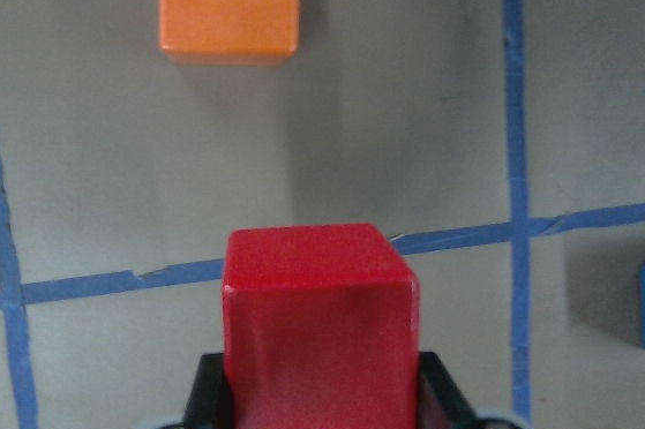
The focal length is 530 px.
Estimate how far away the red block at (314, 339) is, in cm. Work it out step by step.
True size ~ 4.8 cm
Edges: (225, 343), (416, 335)
Size in pixels = sqrt((416 - 225)**2 + (343 - 335)**2) = 191 px
Distance from the camera = focal length * true size / size in pixels = 530 * 4.8 / 191 = 13.3 cm
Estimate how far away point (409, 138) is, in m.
0.256
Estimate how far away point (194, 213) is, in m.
0.249
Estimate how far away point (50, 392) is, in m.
0.252
